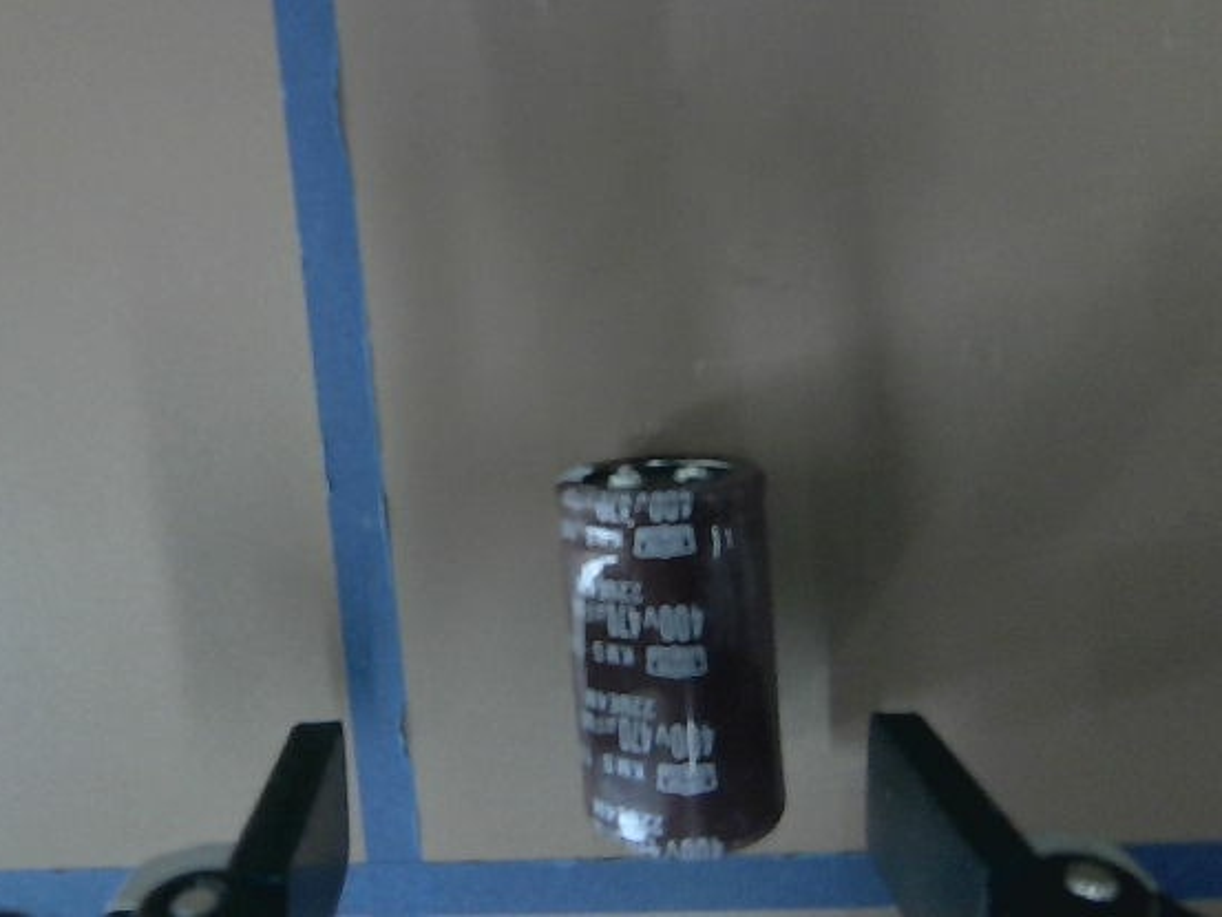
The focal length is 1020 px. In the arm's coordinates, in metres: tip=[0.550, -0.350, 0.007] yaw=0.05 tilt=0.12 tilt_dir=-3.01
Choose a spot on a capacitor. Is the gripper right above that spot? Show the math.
Capacitor: pixel (670, 650)
Spot straight below the gripper: (600, 757)
Offset right in the picture ≈ 0.010 m
Offset up in the picture ≈ 0.026 m
Picture right, in the arm's axes = (cos(yaw), sin(yaw)) = (cos(0.05), sin(0.05)) = (0.999, 0.050)
Picture up, in the arm's axes = (-sin(yaw), cos(yaw)) = (-0.050, 0.999)
Move = offset right × picture right + offset up × picture up = 0.010 × (0.999, 0.050) + 0.026 × (-0.050, 0.999) = (0.009, 0.026) m
Target = tip + move = (0.550, -0.350) + (0.009, 0.026) = (0.559, -0.324) m
Distance to move = √(0.009² + 0.026²) = 0.028 m
Lined up (within 0.02 m)? 0.028 ≥ 0.02, so no
